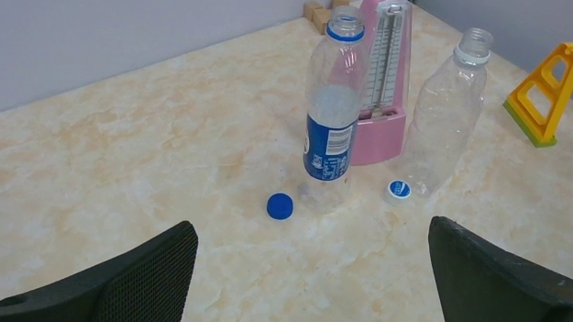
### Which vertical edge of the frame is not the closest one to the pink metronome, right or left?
left

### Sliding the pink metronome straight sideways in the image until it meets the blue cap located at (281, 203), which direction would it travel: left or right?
left

